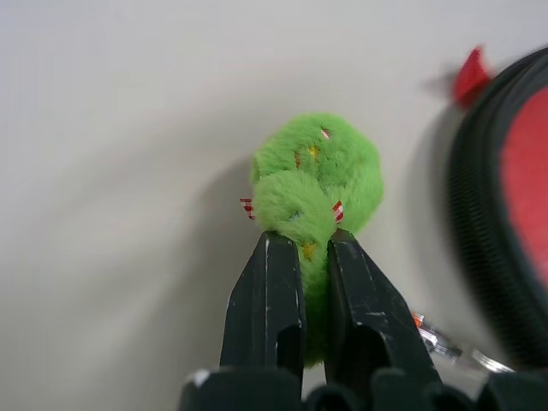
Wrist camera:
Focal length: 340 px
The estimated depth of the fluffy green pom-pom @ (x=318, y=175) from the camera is 10.1 centimetres.
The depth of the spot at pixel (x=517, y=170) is 12.5 centimetres.
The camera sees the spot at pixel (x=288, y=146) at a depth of 10.3 centimetres.
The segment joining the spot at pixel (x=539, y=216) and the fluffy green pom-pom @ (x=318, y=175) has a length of 8.6 centimetres.
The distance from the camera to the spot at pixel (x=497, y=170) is 12.5 centimetres.
